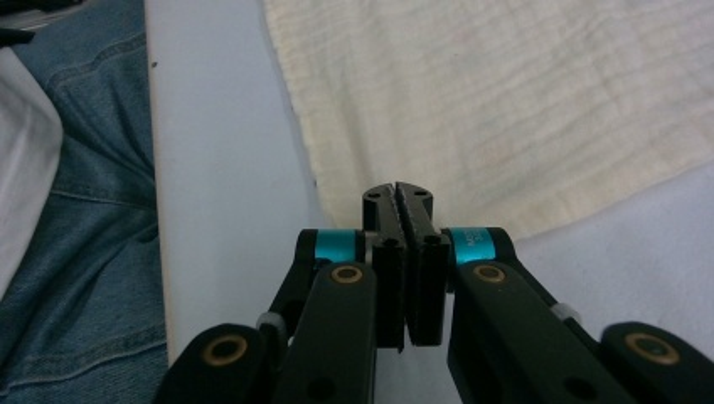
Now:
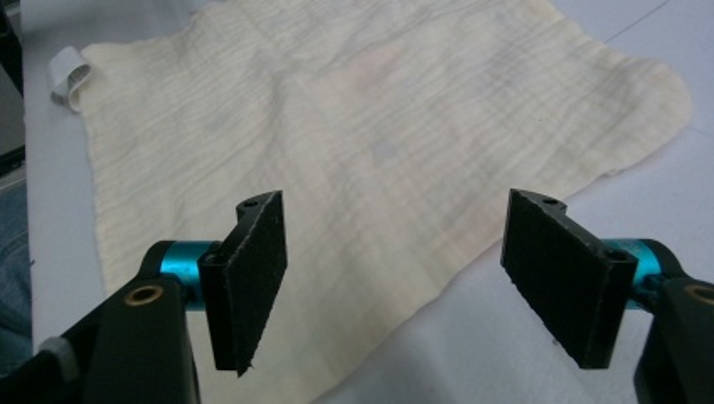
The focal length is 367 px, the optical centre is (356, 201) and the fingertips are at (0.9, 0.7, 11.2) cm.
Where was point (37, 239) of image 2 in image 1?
[160, 39]
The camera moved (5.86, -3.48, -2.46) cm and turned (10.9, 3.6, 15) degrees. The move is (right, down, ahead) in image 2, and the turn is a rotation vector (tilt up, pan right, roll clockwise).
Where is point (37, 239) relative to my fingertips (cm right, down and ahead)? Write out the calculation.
In image 1: (160, 39)
Lens distortion: small
Corrected for the turn = (160, 39) rotated by (-10.9, -3.6, -15) degrees = (114, 169)
Shift in x = 114 - 37 = 77 px
Pixels from centre = 114 - 356 = -242 px
Depth = (focal length · move right - pixels from centre · move ahead) / shift = (367 · 5.86 - (-242) · (-2.46)) / 77 = (2150.62 - 595.32) / 77 = 1555.3 / 77 = 20.2 cm
Right of the camera ≈ -17.7 cm
Down from the camera ≈ 2.2 cm
Offset = (right, down, depth) - fingertips = (-17.7, 2.2, 20.2) - (0.9, 0.7, 11.2) = (-18.6, 1.5, 9.0) cm
If I closed now, would that point be between the fingertips? no
